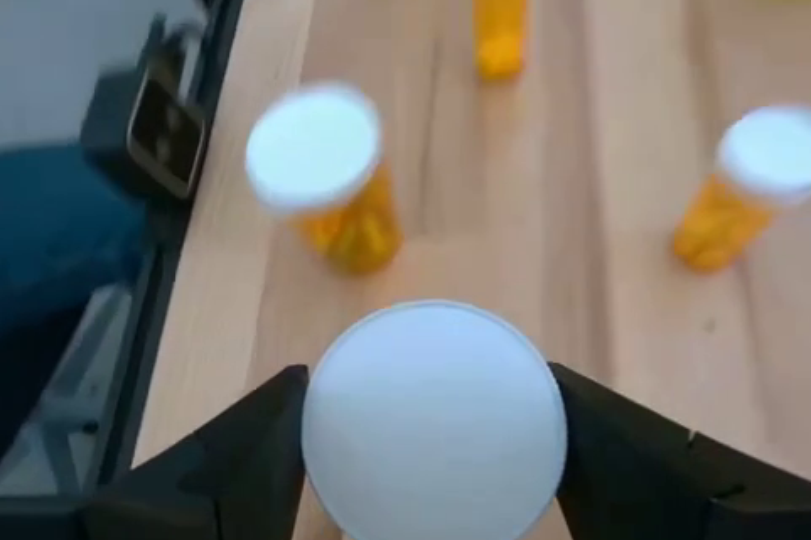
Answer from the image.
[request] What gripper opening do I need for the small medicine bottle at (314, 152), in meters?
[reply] The small medicine bottle at (314, 152): about 0.044 meters.
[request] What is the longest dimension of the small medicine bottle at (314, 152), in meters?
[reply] Around 0.069 meters, longest side.
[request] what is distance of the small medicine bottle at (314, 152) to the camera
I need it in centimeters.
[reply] Estimated at 17.5 centimeters.
